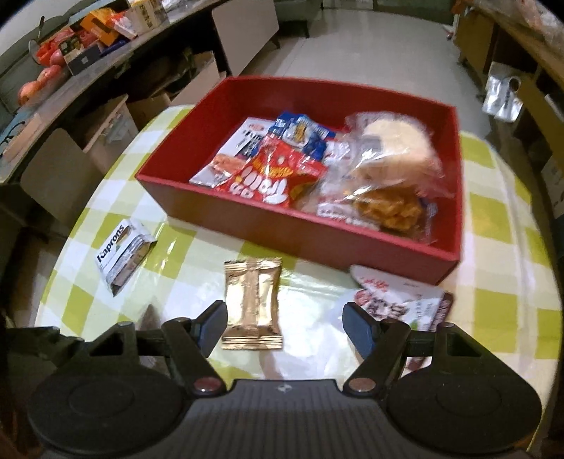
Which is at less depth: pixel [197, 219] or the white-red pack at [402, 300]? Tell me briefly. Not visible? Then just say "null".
I'd say the white-red pack at [402, 300].
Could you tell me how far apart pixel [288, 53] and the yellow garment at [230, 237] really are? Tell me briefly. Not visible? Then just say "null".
null
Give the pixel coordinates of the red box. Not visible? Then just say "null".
[282, 226]
